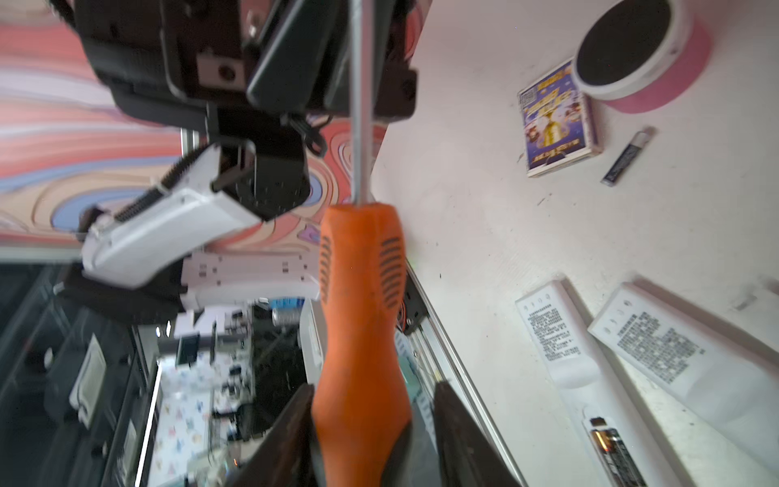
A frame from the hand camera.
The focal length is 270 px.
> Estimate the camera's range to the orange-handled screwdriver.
65 millimetres
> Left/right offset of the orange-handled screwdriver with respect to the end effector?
2 millimetres to the left
